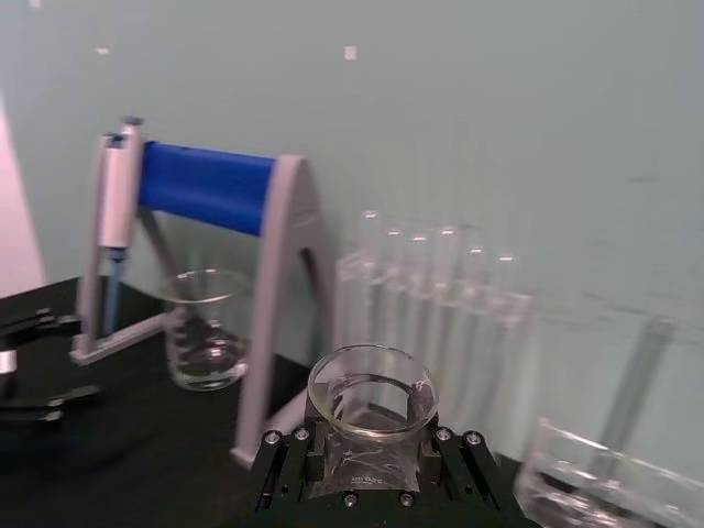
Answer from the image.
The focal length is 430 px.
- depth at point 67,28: 63.6 cm
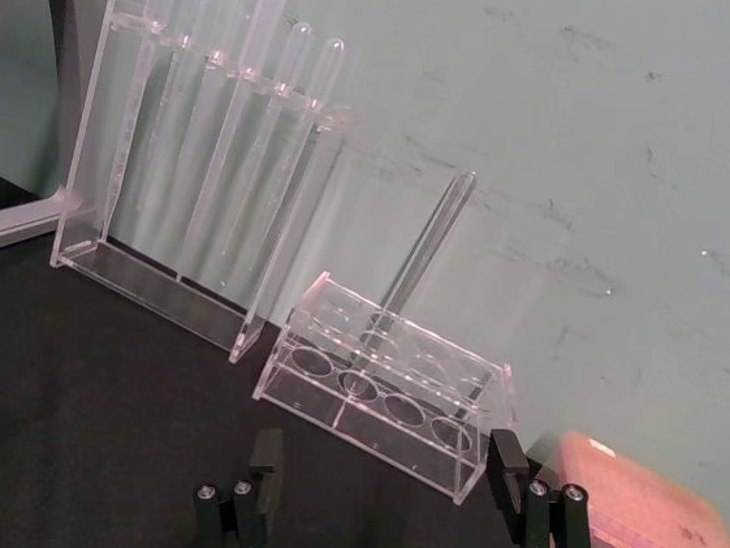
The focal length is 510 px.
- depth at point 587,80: 32.1 cm
